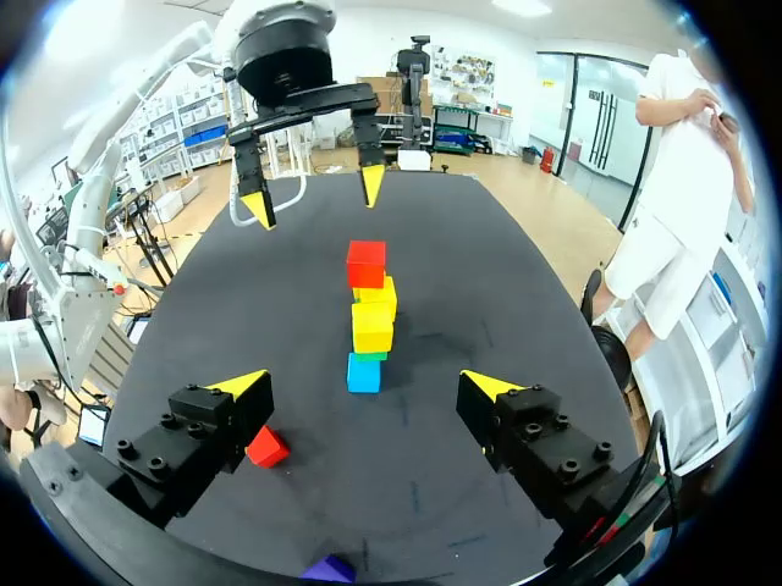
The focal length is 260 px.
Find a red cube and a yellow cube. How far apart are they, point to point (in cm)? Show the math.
Red cube: pixel (364, 255), depth ~ 20.9 cm
Yellow cube: pixel (373, 326), depth ~ 19.4 cm
Gap in the image plane ~ 5.6 cm
Depth gap = 20.9 - 19.4 = 1.5 cm
Straight-line distance = sqrt(gap in the image plane**2 + depth gap**2) = sqrt(5.6**2 + 1.5**2) = 5.8 cm
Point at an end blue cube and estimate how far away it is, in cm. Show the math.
Location: (362, 372)
Edges: (347, 372), (379, 372)
Size in the image = 379 - 347 = 32 px
Physical size ~ 2.9 cm
Distance from the camera = focal length * physical size / size in the image = 260 * 2.9 / 32 = 23.6 cm
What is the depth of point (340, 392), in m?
0.242
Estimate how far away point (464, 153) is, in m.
3.497
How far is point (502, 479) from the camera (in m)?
0.166
